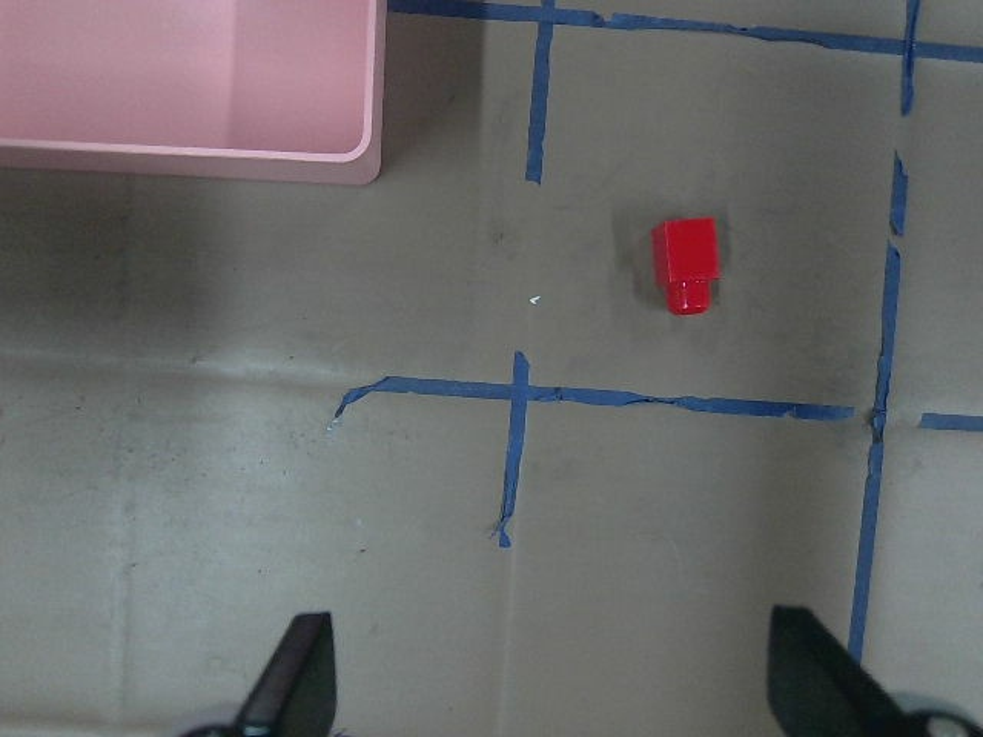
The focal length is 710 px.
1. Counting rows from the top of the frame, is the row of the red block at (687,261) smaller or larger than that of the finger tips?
Smaller.
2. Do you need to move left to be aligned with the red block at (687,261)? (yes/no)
No.
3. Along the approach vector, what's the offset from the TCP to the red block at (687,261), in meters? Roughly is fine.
0.28
